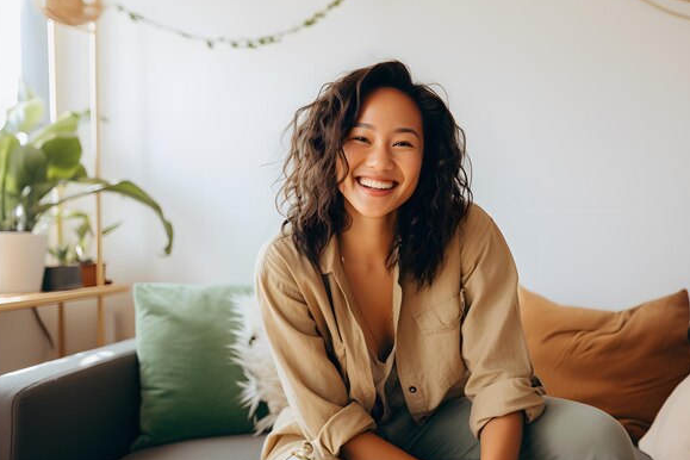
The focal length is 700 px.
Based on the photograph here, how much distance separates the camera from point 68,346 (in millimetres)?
2123

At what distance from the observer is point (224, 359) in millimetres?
1693

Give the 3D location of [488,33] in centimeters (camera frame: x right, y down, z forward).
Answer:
(41, -56, 198)

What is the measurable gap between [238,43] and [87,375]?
1104 millimetres

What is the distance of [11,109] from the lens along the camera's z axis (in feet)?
5.82

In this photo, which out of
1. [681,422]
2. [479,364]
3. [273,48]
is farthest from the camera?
[273,48]

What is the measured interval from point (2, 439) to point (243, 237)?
101 centimetres

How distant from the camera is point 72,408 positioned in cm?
138

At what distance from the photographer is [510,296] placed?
123cm

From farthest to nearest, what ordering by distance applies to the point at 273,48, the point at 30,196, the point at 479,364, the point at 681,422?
the point at 273,48 > the point at 30,196 > the point at 681,422 > the point at 479,364

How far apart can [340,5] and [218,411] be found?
1193 mm

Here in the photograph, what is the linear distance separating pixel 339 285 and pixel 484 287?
26 cm

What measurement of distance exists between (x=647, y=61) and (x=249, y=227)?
4.01 feet

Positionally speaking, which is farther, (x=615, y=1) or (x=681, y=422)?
(x=615, y=1)

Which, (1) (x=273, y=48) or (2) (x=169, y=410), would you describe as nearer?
(2) (x=169, y=410)

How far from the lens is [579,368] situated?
1.67m

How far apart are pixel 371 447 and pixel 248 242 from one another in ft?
3.50

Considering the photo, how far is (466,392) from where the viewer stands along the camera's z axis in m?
1.22

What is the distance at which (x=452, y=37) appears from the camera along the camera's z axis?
2002mm

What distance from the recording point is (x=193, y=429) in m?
1.64

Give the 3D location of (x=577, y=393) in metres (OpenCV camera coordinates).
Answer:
(0.55, 0.39, 1.66)

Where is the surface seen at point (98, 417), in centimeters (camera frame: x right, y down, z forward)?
(-52, 40, 148)

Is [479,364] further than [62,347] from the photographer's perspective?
No
